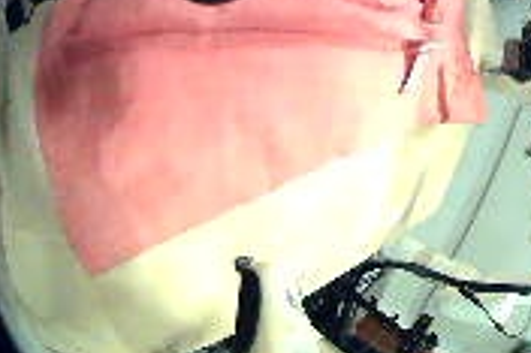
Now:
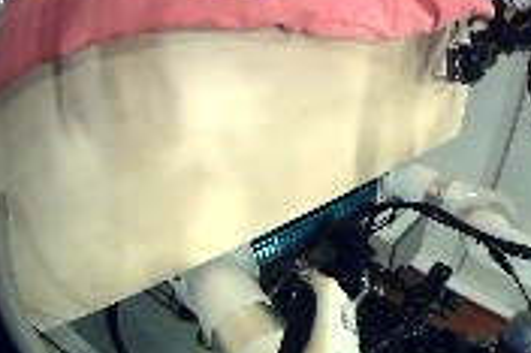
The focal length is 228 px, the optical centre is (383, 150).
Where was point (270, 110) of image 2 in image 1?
[348, 214]
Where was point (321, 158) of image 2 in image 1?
[361, 239]
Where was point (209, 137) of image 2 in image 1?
[315, 234]
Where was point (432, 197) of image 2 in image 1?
[419, 261]
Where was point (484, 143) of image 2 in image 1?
[453, 212]
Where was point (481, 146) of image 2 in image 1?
[450, 214]
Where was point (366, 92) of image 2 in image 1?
[395, 194]
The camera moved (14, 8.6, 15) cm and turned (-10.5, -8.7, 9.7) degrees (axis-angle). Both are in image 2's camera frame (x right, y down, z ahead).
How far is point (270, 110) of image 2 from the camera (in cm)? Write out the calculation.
Same point in image 1: (348, 214)
Lens distortion: too large to triangulate
Depth ≈ 23.8 cm
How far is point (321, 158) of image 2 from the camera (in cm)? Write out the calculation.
Same point in image 1: (361, 239)
Lens distortion: small
Corrected for the turn = (361, 239) rotated by (10.5, 8.7, -9.7) degrees = (407, 193)
Parallax in x = 407 - 321 = 86 px
Pixels from centre = 407 - 383 = 24 px
Depth = (focal length × move right - pixels from centre × move ahead) / parallax = (228 × 14 - 24 × 15) / 86 = (3192 - 360) / 86 = 2832 / 86 = 32.9 cm
